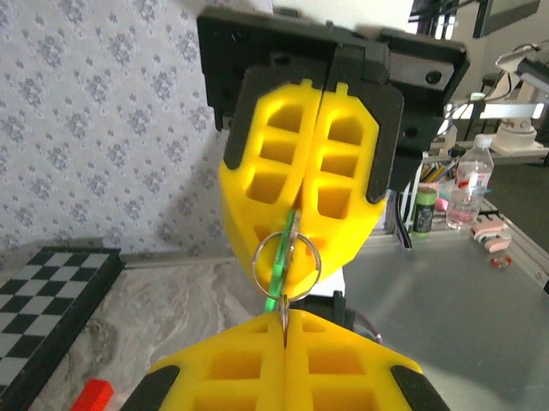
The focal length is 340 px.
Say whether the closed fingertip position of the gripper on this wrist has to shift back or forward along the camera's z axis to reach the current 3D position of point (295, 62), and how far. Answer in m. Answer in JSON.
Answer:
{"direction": "forward", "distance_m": 0.022}

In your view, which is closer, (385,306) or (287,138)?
(287,138)

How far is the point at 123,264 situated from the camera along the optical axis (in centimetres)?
72.5

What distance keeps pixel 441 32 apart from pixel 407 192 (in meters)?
0.315

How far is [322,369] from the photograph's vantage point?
0.073 metres

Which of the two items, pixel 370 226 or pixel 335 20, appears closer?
pixel 370 226

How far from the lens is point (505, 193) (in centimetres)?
241.0

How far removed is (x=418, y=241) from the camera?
776mm

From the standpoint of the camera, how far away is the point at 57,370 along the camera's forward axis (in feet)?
1.716

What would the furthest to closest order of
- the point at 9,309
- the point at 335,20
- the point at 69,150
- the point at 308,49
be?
the point at 69,150 > the point at 9,309 > the point at 335,20 > the point at 308,49

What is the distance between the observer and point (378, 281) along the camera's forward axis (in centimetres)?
67.4

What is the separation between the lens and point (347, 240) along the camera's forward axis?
97 millimetres

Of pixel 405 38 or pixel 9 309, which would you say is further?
pixel 9 309

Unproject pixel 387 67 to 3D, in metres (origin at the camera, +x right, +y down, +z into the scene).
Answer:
(0.036, -0.046, 0.111)

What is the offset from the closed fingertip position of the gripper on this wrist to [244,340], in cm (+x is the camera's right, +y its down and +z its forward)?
(-0.9, -0.6, -1.9)

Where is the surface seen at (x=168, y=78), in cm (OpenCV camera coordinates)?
(-19.9, -23.2, 60.6)

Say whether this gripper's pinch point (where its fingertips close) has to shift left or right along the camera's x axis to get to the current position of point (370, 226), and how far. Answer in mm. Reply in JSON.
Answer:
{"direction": "right", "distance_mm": 26}

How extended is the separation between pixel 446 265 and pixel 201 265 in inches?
20.55

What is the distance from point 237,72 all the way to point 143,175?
62.5cm

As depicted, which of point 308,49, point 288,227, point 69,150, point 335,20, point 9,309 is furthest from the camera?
point 69,150

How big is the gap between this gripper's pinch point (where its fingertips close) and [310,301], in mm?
365

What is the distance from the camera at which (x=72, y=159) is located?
669mm

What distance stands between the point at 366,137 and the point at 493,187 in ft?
9.442

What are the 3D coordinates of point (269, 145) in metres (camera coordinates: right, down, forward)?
(-0.003, -0.019, 0.104)

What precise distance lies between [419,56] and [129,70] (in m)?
0.594

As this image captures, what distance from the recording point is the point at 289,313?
0.087m
